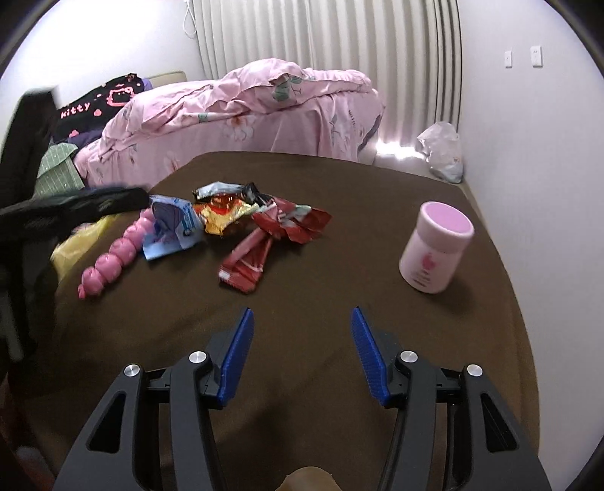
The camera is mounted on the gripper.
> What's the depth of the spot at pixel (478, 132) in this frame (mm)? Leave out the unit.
1056
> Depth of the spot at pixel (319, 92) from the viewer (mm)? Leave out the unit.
479
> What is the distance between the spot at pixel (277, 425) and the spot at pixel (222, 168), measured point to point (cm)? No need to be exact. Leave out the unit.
40
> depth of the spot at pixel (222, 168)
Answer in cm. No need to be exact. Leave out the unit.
38
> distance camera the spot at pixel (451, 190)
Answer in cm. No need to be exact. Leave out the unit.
35
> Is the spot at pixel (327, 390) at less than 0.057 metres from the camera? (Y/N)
N
